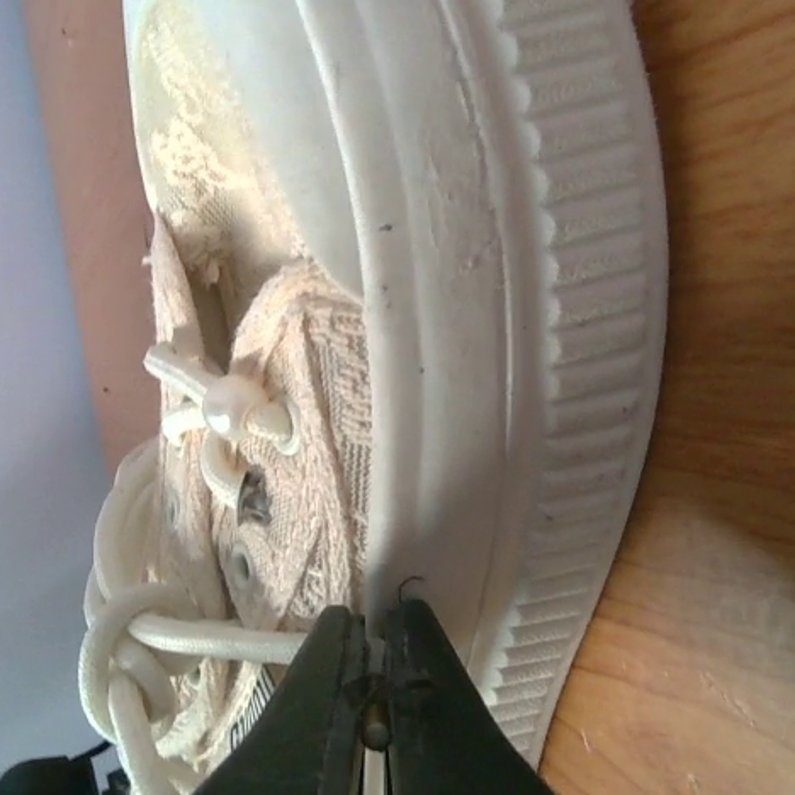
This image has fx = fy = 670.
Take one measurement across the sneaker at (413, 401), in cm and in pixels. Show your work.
Real span ≈ 8.0 cm
Edge pixels: (163, 385), (651, 417)
Span in the image = √((651 − 163)² + (417 − 385)²) = 489 px
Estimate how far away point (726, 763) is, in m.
0.095
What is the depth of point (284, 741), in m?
0.056
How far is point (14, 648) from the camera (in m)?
0.668
